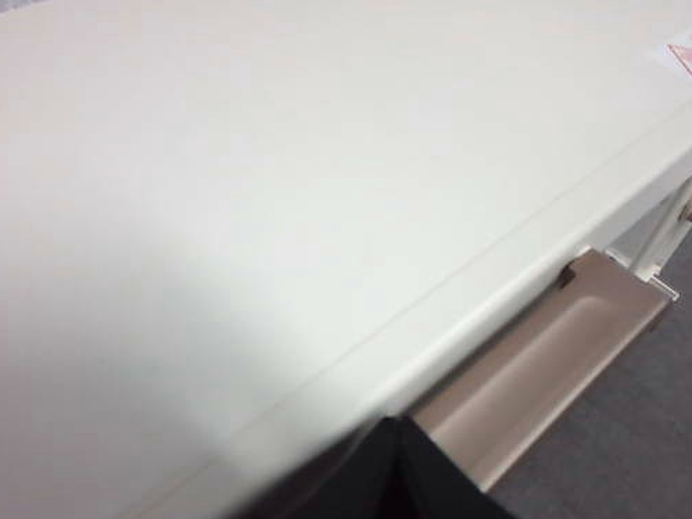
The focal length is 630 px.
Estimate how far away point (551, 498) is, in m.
0.341
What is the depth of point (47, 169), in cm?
15.8
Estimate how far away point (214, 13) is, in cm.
20.6
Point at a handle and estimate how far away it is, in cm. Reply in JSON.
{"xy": [547, 360], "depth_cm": 15.8}
